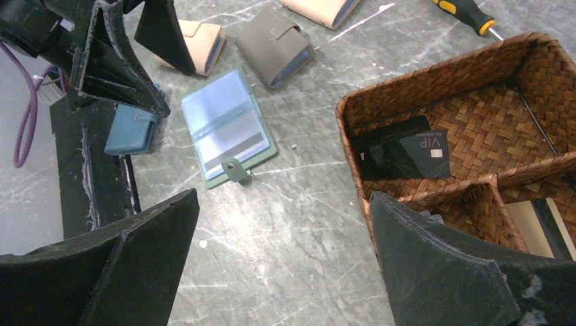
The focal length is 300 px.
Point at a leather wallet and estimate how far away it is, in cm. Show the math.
Position in the image: (276, 50)
Edges: (250, 65), (297, 25)
Size in the image = sqrt((297 - 250)^2 + (65 - 25)^2) = 62 px
True size: about 8.4 cm
Distance from the camera = focal length * true size / size in the image = 300 * 8.4 / 62 = 40.6 cm
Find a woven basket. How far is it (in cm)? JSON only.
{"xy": [469, 92], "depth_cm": 32.1}
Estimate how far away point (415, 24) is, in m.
0.374
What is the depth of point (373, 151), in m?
0.330
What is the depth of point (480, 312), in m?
0.062
